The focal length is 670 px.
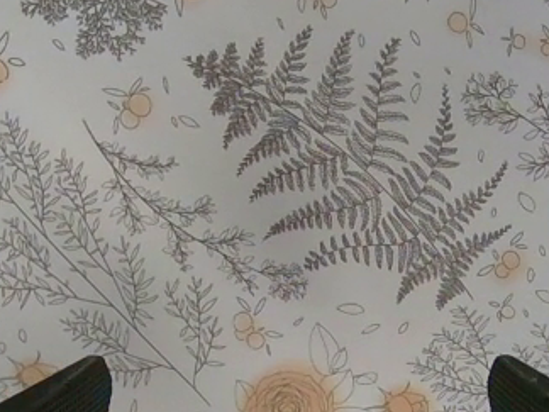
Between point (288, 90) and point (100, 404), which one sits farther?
point (288, 90)

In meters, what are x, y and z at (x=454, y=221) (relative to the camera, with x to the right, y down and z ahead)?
(0.081, 0.007, 0.296)

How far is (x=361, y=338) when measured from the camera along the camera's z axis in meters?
0.30

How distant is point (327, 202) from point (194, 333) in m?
0.09

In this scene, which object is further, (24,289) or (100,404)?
(24,289)

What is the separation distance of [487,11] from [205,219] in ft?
0.49

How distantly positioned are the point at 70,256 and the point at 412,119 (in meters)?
0.16

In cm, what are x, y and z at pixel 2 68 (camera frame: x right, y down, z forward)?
(-11.4, -5.7, 29.3)

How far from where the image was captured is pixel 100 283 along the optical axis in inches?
11.87

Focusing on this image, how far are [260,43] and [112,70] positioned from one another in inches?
2.49

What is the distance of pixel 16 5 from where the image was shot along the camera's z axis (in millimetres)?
290

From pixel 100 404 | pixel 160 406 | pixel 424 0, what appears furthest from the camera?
pixel 160 406

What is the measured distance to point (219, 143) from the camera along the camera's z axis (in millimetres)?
294

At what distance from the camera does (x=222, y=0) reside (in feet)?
0.95

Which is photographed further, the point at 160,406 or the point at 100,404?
the point at 160,406

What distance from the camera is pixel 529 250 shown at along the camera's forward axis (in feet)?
0.97

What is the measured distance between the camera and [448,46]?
0.29 m

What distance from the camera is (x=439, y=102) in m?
0.29

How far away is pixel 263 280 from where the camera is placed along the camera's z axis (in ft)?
0.98

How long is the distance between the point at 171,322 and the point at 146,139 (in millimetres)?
82

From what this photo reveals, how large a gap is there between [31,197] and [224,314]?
0.10 meters

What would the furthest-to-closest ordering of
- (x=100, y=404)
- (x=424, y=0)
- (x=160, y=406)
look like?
(x=160, y=406) > (x=424, y=0) > (x=100, y=404)

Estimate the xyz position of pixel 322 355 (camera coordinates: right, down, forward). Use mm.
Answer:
(22, 69, 303)
